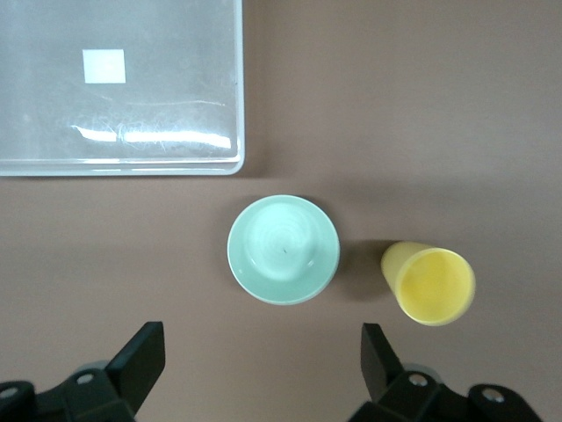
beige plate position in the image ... beige plate not found
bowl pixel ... 283,248
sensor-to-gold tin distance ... not in the image
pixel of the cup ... 430,283
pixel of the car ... not in this picture
